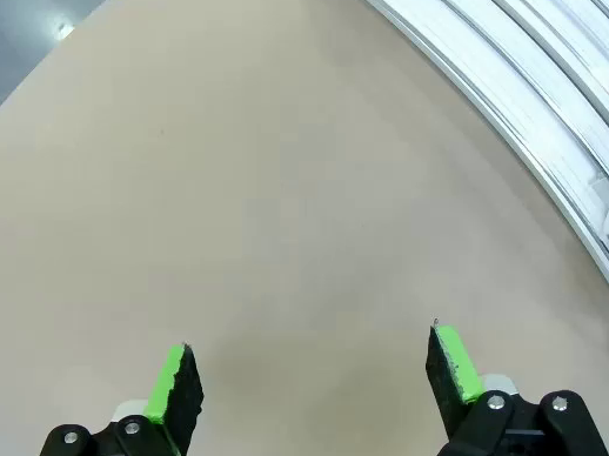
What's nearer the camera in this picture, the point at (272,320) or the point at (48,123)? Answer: point at (272,320)
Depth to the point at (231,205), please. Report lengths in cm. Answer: 25.8
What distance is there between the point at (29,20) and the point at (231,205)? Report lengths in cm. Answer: 185.9
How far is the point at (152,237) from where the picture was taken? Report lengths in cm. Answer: 26.4
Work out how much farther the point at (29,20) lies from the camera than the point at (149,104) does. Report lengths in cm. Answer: 114.9
